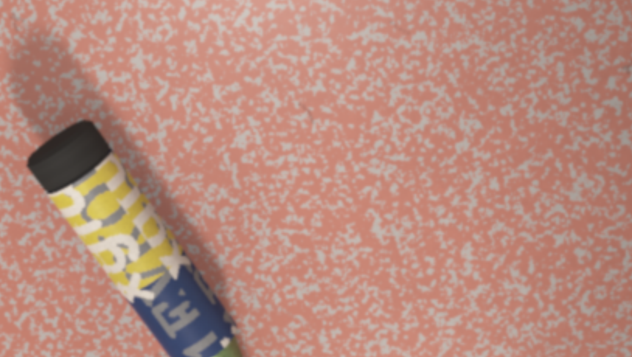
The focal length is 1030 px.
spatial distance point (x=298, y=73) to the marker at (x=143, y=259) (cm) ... 5.5
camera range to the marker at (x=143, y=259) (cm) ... 23.1
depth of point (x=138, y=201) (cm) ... 23.2
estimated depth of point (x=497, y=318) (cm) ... 25.8
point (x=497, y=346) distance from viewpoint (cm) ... 26.0
